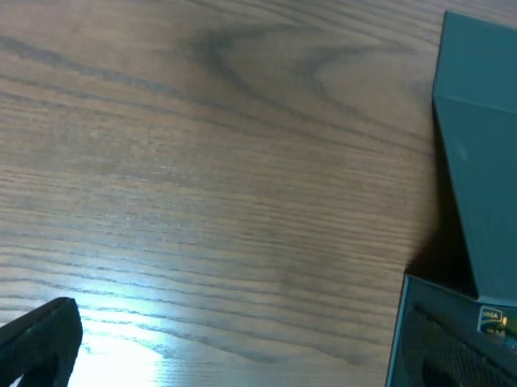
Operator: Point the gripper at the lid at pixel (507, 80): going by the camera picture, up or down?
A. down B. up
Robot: B.
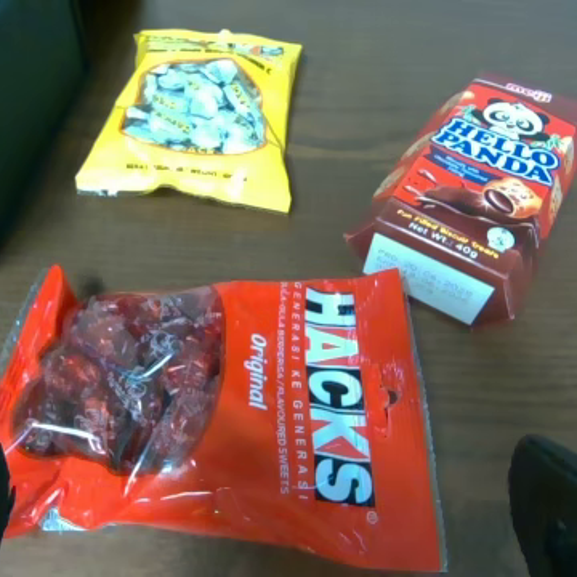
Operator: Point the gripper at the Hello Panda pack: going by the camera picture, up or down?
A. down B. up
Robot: B.
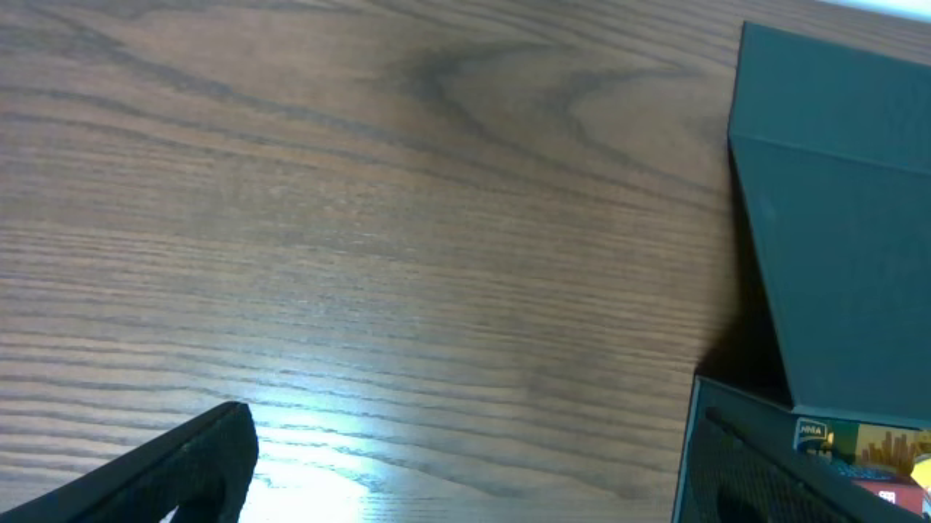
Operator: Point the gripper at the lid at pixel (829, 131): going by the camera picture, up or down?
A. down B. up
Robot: B.
